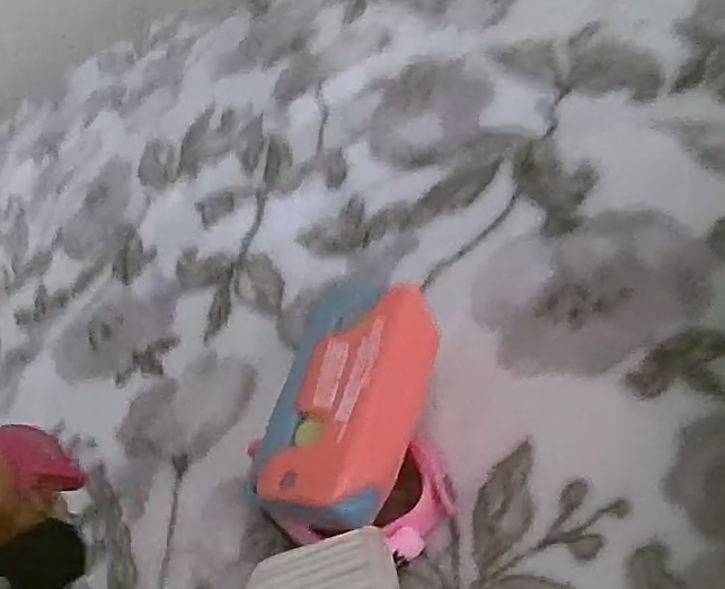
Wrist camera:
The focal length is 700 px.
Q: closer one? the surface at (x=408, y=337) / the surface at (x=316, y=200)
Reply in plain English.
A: The surface at (x=408, y=337) is the nearer one.
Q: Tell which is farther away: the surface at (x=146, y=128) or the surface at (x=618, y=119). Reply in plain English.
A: The more distant is the surface at (x=146, y=128).
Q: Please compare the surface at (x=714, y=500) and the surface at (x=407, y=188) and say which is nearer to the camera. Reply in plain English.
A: The surface at (x=714, y=500) is nearer the lens.
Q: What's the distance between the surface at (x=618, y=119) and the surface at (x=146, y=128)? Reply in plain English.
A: roughly 29.1 cm
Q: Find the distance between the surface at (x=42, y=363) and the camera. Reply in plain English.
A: Depth: 32.6 cm.
